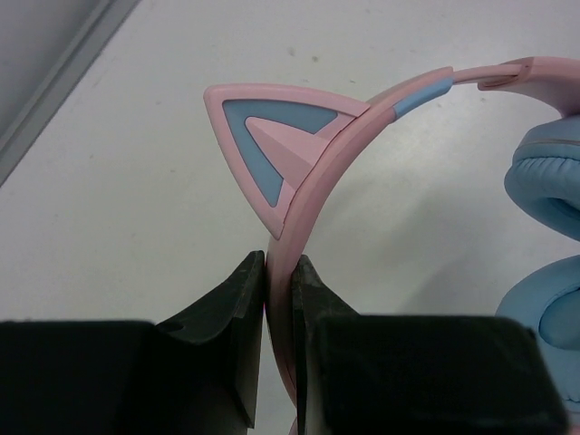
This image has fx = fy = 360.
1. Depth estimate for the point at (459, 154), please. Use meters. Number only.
0.348
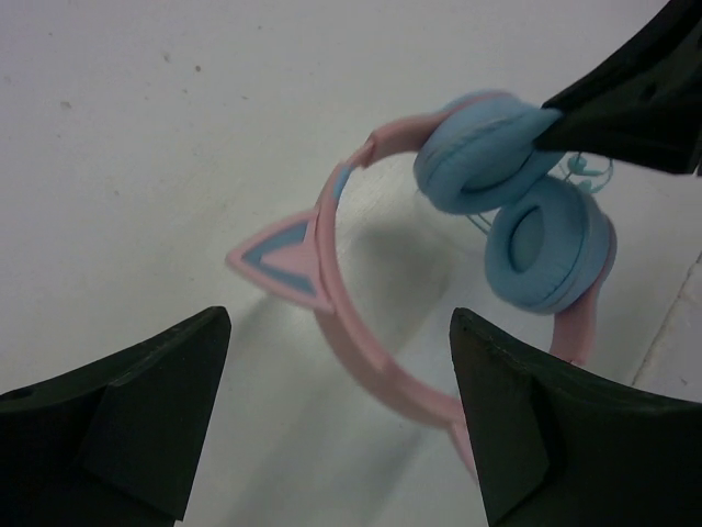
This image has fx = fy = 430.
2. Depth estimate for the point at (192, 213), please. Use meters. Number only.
0.344
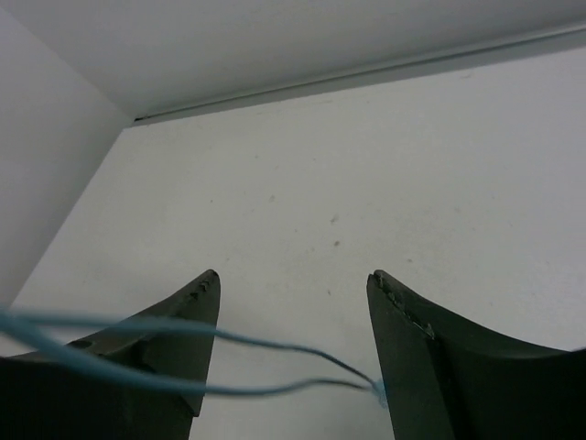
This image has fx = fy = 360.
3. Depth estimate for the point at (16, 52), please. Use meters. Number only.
0.663
